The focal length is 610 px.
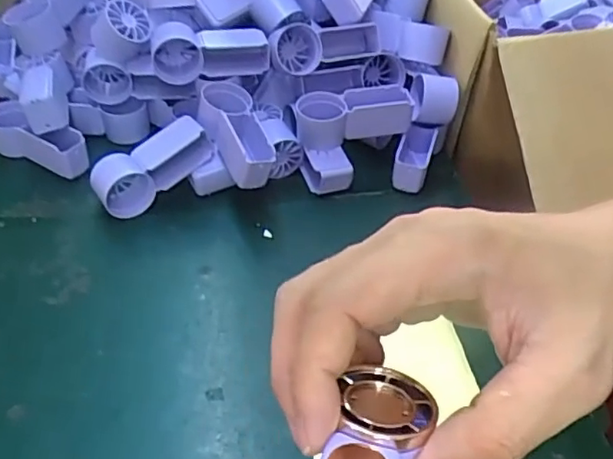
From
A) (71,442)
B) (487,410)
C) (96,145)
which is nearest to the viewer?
(487,410)

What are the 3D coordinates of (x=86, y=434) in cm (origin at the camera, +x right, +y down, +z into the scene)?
(-12.3, 11.5, 33.8)

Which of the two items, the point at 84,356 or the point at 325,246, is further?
the point at 325,246

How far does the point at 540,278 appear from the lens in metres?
0.192

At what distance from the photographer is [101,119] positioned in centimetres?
52.0

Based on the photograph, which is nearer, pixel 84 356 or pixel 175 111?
pixel 84 356

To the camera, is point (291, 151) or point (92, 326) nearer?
point (92, 326)

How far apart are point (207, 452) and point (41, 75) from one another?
32.8cm

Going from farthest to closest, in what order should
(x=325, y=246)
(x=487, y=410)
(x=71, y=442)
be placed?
1. (x=325, y=246)
2. (x=71, y=442)
3. (x=487, y=410)

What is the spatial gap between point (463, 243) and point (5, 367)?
0.991 feet

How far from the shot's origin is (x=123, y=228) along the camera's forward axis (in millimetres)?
453

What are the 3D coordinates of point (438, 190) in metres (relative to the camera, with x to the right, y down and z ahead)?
(0.110, -0.032, 0.504)

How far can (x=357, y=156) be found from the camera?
1.761ft

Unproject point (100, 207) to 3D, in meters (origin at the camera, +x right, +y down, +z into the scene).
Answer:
(-0.156, -0.017, 0.458)

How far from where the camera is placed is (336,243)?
18.32 inches

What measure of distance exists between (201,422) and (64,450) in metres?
0.075

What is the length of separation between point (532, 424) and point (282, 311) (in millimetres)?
86

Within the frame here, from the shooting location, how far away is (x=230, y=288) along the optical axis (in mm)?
419

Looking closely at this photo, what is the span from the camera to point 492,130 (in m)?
0.507

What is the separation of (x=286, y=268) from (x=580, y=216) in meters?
0.244

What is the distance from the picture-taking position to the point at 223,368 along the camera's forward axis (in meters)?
0.369

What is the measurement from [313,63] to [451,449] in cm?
39.0

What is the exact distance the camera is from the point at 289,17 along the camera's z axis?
52.3cm
